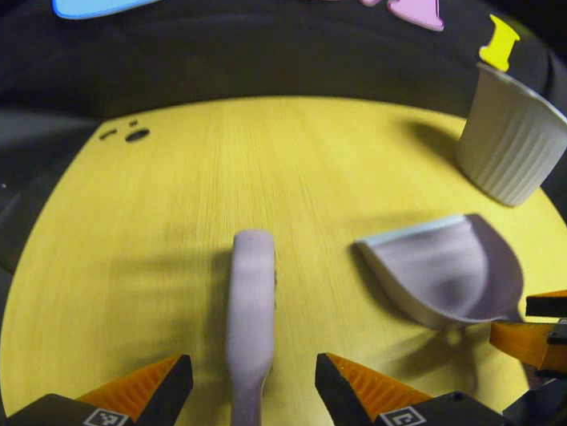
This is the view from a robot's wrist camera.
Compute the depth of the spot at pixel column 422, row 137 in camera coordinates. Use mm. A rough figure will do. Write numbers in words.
four hundred seventy-eight millimetres
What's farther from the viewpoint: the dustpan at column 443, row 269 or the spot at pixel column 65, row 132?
the spot at pixel column 65, row 132
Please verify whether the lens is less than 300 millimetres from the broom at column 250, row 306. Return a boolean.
true
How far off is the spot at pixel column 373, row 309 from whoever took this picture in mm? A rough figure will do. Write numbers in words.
two hundred twenty-five millimetres
